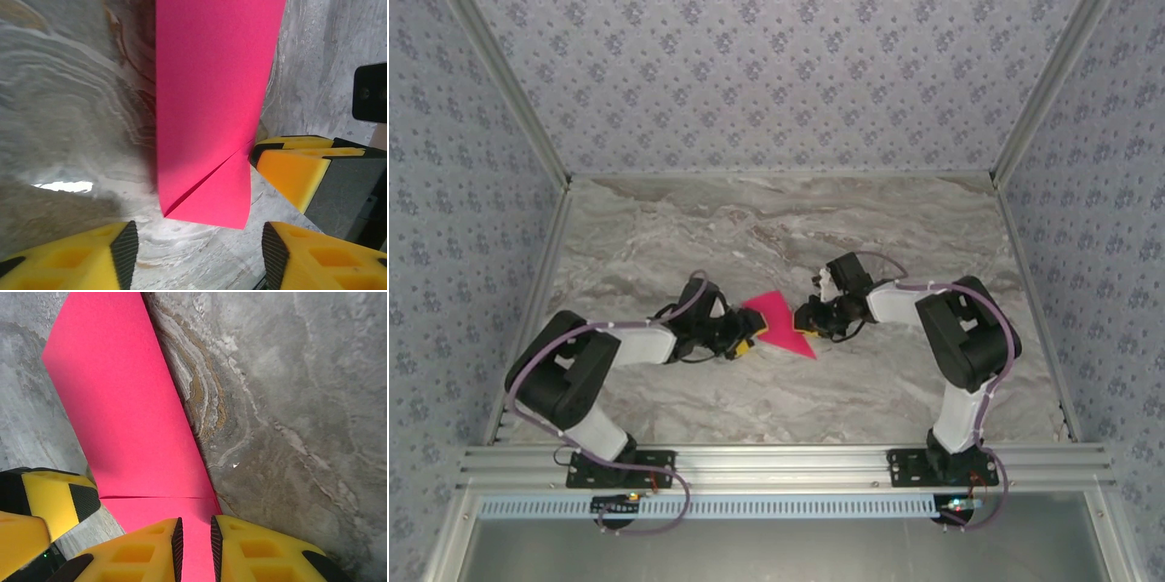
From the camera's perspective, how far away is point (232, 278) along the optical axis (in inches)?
10.50

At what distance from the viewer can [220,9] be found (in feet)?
0.29

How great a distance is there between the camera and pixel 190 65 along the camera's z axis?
0.292 feet

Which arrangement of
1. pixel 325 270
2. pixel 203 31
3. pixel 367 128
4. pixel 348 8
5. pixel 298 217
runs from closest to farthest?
pixel 325 270, pixel 203 31, pixel 348 8, pixel 298 217, pixel 367 128

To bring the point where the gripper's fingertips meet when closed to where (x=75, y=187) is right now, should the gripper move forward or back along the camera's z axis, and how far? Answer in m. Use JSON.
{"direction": "back", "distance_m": 0.020}

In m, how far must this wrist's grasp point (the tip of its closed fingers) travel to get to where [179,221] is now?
0.04

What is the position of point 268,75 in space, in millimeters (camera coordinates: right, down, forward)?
(45, -43, 147)

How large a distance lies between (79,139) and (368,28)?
0.45 m

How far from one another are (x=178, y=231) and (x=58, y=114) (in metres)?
0.10

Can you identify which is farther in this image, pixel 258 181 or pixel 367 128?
pixel 367 128

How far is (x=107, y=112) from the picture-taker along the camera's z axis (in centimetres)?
7.3

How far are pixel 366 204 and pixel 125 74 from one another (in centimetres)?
15.5

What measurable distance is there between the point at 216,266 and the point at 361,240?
116 mm

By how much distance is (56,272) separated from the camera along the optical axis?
0.06m

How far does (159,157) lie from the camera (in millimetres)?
96

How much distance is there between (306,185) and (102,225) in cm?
10.9

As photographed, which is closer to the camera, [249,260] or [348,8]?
[348,8]

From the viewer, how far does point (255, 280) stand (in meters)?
0.39

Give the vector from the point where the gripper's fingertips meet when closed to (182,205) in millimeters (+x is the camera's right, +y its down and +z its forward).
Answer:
(-8, -4, 28)

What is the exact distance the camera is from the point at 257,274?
1.242 feet

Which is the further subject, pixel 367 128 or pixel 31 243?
pixel 367 128

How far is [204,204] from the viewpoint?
138 millimetres

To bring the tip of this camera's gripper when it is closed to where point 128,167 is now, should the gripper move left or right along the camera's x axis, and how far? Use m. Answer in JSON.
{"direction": "left", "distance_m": 0.027}

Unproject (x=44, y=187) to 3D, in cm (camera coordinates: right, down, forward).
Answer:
(-4.3, 1.2, 6.6)

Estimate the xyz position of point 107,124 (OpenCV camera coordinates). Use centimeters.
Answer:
(-2.8, -0.6, 7.4)

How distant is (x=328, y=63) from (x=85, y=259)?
28.0 centimetres

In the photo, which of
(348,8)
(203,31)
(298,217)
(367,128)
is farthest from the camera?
(367,128)
